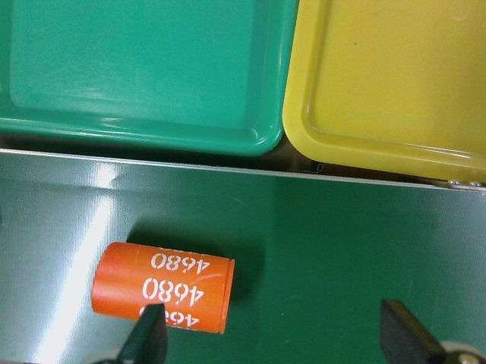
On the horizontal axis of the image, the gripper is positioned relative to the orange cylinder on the right.
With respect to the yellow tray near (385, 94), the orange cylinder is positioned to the left in the frame.
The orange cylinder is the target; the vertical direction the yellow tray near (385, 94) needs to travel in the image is down.
